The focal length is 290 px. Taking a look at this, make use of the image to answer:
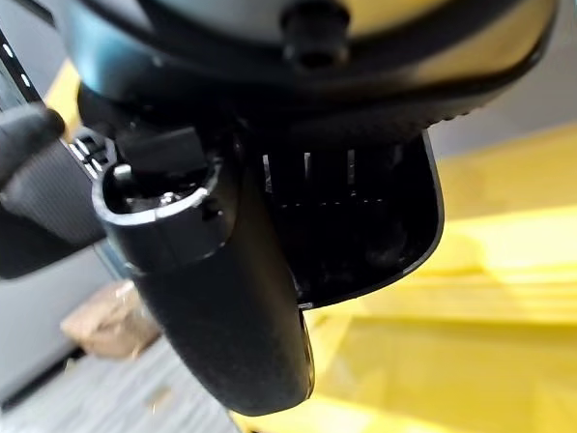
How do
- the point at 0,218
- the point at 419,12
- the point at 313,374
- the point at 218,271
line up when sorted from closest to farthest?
the point at 419,12 < the point at 218,271 < the point at 313,374 < the point at 0,218

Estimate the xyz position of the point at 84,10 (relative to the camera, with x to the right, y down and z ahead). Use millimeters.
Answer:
(-30, -31, 44)

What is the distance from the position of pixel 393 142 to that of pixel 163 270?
0.062 metres

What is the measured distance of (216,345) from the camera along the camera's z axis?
0.073 meters

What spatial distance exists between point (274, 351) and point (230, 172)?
50 mm

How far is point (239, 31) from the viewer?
0.152ft

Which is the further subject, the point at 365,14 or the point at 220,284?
the point at 220,284

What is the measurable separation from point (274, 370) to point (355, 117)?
2.76 inches

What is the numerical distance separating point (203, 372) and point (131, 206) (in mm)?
48

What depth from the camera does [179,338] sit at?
0.231 ft

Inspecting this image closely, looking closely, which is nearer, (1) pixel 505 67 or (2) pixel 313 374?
(1) pixel 505 67

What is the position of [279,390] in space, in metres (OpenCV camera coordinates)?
(-0.003, 0.052, 0.087)

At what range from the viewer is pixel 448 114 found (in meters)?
0.064

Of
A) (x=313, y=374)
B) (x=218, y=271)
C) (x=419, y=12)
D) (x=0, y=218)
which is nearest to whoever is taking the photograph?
(x=419, y=12)

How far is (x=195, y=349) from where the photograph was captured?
0.238ft

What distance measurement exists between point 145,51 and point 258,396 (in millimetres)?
90

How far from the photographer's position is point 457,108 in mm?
61

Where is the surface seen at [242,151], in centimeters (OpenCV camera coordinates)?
(-1.0, -1.5, 6.6)

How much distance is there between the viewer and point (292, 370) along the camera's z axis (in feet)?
0.282

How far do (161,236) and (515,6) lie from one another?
67mm

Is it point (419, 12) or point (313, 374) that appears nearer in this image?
point (419, 12)

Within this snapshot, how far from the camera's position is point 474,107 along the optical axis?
0.062 metres

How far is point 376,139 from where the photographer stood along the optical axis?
0.229 ft
